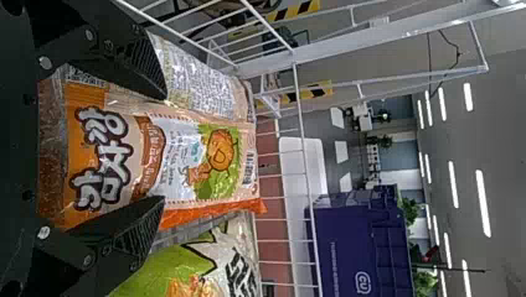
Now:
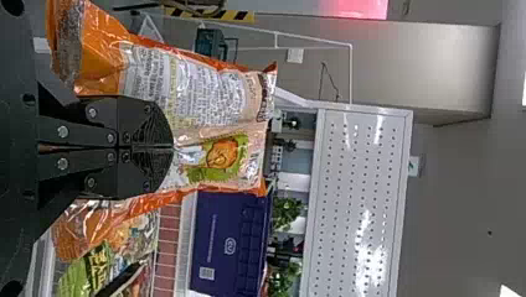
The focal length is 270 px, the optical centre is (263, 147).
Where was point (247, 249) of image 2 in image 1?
[390, 284]
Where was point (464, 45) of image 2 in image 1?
out of view
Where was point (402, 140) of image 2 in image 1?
out of view
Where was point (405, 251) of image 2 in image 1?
out of view
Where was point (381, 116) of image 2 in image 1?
out of view
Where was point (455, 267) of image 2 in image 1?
out of view
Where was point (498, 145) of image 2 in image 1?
out of view
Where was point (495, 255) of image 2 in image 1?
out of view
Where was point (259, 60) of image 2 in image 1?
hidden
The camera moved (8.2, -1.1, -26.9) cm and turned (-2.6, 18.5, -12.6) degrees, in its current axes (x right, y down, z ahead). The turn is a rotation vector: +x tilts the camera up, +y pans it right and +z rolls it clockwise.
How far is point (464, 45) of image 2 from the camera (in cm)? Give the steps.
In image 1: out of view, so can't triangulate
Depth by eye ≈ 204.6 cm
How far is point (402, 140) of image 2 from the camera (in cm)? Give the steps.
In image 1: out of view, so can't triangulate
Depth by eye ≈ 54.4 cm
